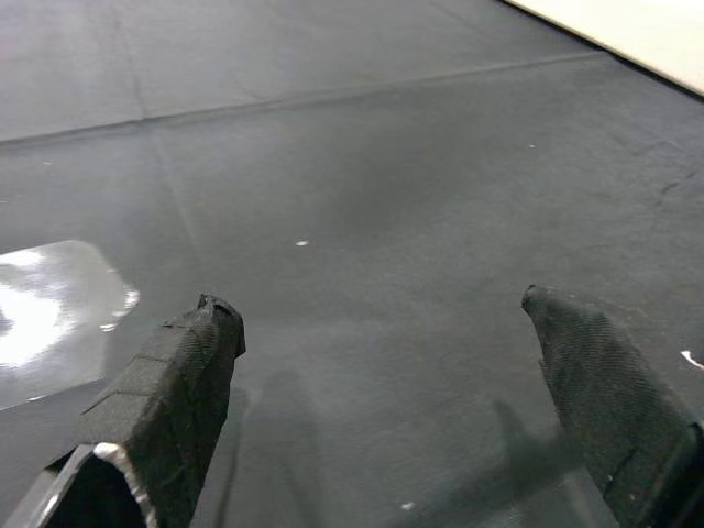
1. How much distance separates the camera from the spot at 659,68? Reply in plain English.
Seen from the camera, the spot at 659,68 lies at a depth of 29.7 cm.
2. How much distance separates the camera from the spot at 337,262? Reply in plain English.
Seen from the camera, the spot at 337,262 lies at a depth of 16.8 cm.
3. How much distance separates the camera from the spot at 473,95? Reply in plain English.
Seen from the camera, the spot at 473,95 lies at a depth of 26.4 cm.
